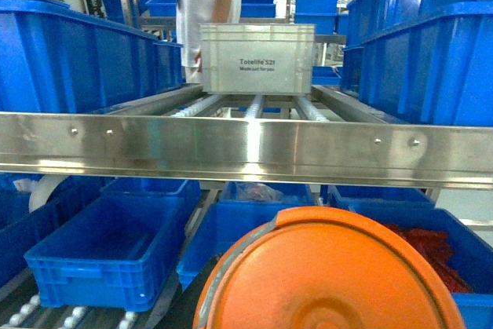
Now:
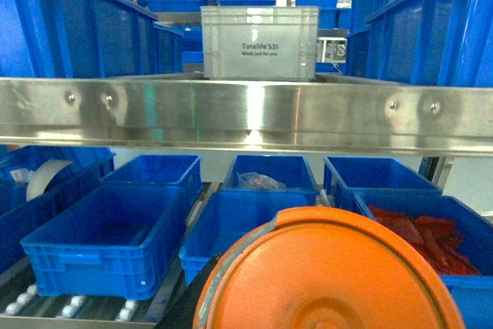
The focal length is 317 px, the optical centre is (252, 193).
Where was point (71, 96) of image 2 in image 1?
[74, 130]
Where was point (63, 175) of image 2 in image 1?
[65, 185]
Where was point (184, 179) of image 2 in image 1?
[183, 189]
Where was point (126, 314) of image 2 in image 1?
[126, 325]
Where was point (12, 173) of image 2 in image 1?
[15, 182]
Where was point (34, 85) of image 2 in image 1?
[39, 120]
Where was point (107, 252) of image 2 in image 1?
[108, 266]
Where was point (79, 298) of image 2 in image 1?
[80, 309]
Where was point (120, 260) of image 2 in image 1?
[120, 273]
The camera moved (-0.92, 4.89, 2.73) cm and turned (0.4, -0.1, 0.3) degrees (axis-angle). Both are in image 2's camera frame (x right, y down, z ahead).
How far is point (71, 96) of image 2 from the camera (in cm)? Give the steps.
In image 1: (74, 130)
Lens distortion: small
Corrected for the turn = (74, 130) rotated by (-0.4, 0.1, -0.3) degrees = (75, 133)
Disparity in y = 133 - 96 = 37 px
Pixels from centre = 133 - 193 = -60 px
Depth = (focal length * move down - pixels from centre * move ahead) / disparity = (317 * 4.89 - (-60) * 2.73) / 37 = (1550.13 - (-163.8)) / 37 = 1713.93 / 37 = 46.3 cm
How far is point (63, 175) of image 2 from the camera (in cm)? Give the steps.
In image 1: (65, 185)
Lens distortion: small
Corrected for the turn = (65, 185) rotated by (-0.4, 0.1, -0.3) degrees = (66, 188)
Disparity in y = 188 - 175 = 13 px
Pixels from centre = 188 - 193 = -5 px
Depth = (focal length * move down - pixels from centre * move ahead) / disparity = (317 * 4.89 - (-5) * 2.73) / 13 = (1550.13 - (-13.65)) / 13 = 1563.78 / 13 = 120.3 cm
